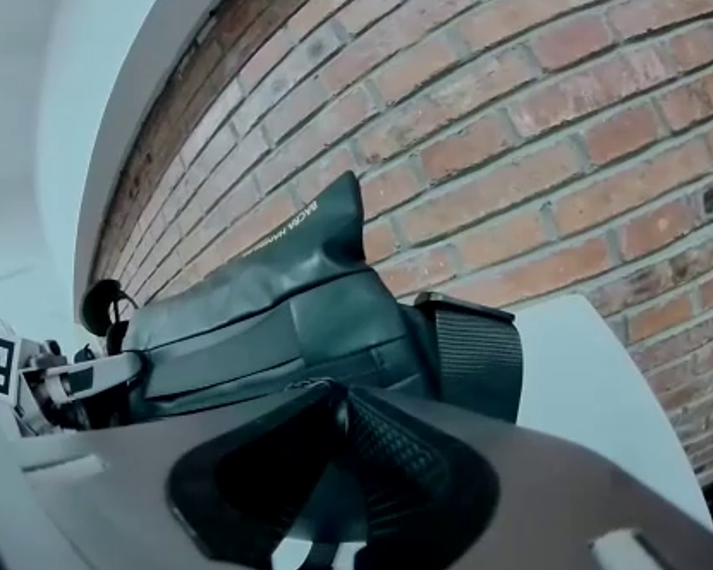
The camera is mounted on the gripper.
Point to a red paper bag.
This photo doesn't show any red paper bag.
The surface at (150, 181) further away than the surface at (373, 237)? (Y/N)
Y
